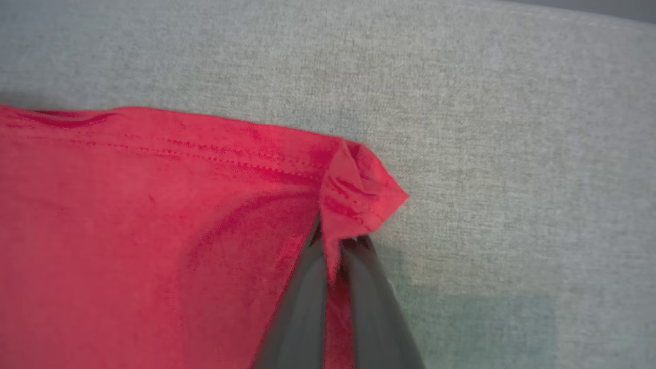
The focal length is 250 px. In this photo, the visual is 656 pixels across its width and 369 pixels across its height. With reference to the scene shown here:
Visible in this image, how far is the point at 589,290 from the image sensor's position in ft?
0.306

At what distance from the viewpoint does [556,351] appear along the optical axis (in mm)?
92

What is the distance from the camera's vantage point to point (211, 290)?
100 mm

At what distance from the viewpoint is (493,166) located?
10.1 centimetres

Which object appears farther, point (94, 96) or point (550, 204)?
point (94, 96)

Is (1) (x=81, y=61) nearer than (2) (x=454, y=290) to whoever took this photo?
No

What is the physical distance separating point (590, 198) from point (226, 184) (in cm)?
15.0

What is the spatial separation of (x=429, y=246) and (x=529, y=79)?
83 millimetres

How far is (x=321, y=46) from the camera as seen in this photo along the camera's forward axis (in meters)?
0.113

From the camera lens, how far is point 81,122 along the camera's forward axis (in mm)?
112

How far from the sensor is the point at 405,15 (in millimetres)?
113

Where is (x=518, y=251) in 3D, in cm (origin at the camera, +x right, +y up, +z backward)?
(7.5, -2.7, -9.7)

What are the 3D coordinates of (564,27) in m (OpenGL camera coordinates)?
(0.106, 0.070, -0.106)

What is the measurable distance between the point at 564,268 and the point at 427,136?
0.074 meters

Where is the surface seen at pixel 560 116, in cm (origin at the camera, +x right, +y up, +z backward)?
(9.8, 2.8, -10.2)

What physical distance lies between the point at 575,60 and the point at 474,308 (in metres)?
0.115

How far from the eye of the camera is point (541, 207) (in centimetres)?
9.8

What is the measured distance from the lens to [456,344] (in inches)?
3.76

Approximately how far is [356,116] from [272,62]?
46mm

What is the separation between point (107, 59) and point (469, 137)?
6.89 inches

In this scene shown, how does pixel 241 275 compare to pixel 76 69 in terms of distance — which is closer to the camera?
pixel 241 275
